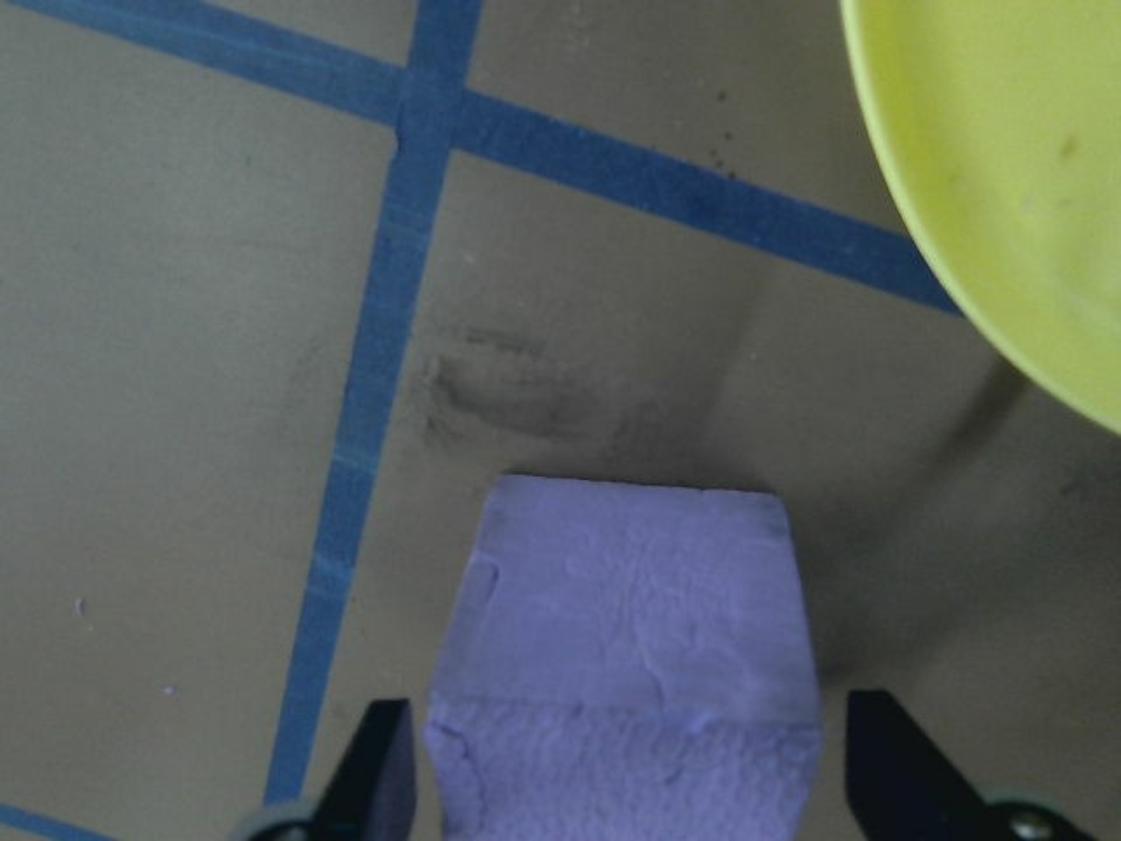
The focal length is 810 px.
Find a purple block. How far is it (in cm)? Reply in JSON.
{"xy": [624, 687], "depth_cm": 11.5}
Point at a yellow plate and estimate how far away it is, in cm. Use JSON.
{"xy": [990, 97], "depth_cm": 12.3}
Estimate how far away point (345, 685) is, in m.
0.202
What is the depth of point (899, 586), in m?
0.169
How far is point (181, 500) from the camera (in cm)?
18.1
